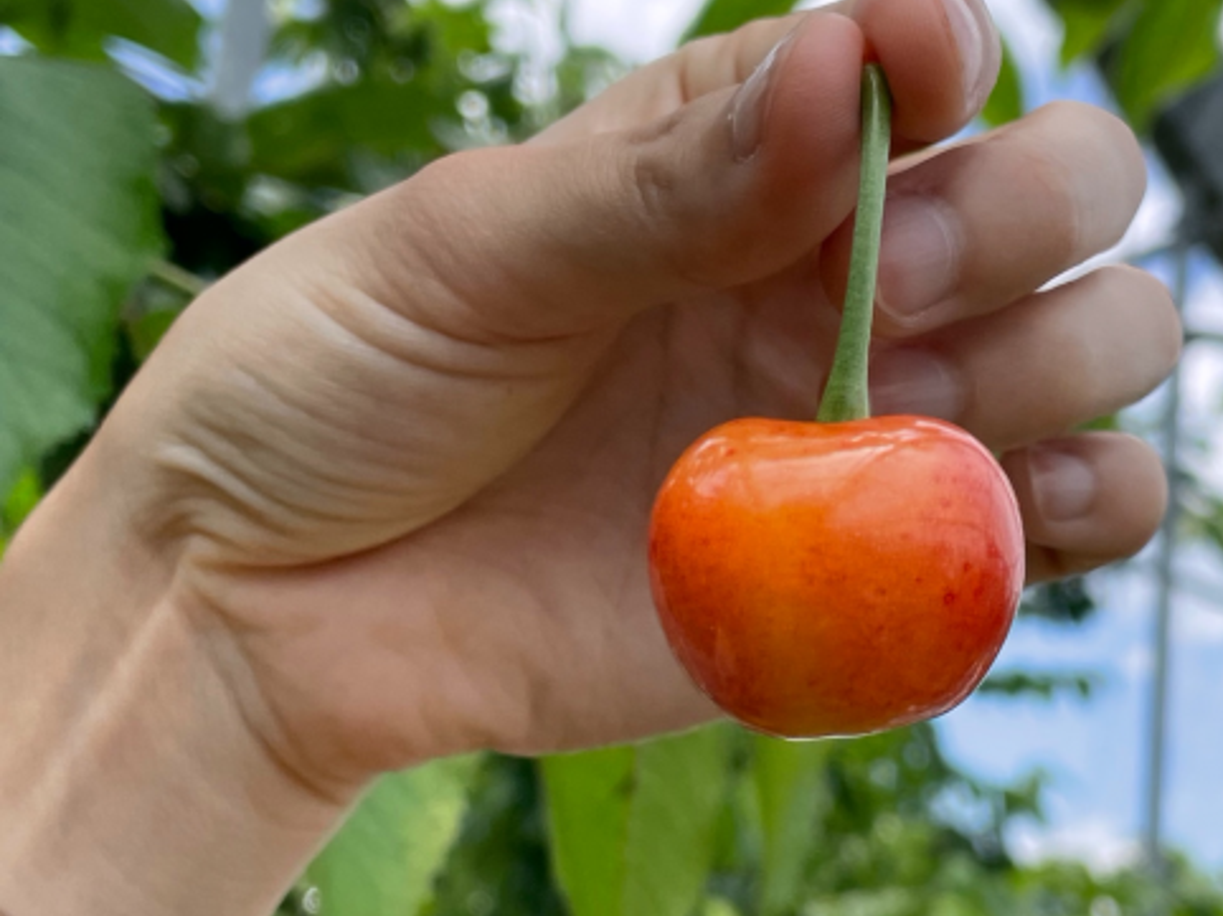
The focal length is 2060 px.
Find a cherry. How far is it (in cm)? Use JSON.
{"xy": [838, 541], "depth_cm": 16.0}
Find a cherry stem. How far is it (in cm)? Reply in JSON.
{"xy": [861, 260], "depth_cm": 16.9}
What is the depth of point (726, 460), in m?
0.165
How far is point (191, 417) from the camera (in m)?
0.233
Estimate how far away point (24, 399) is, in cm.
16.9
